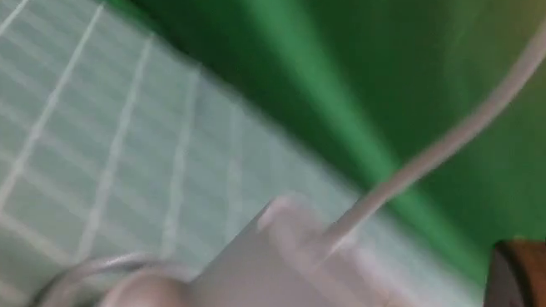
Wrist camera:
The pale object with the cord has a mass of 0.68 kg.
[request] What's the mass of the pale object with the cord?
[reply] Its mass is 0.68 kg.
[request] Estimate depth: the spot at pixel 259,232. In millimeters, please.
[reply] 335
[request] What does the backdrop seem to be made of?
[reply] It seems to be made of fabric.
[request] So which is further, the spot at pixel 302,33 or the spot at pixel 146,165?
[reply] spot at pixel 302,33
[request] How far from the camera would you say the spot at pixel 474,160 is? In millimeters, please.
[reply] 704
[request] Estimate the distance between the camera and the spot at 280,294. In millimeters, please.
[reply] 329
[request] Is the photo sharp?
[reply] No, it's blurry.
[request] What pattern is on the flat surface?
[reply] It has a grid of pale lines.
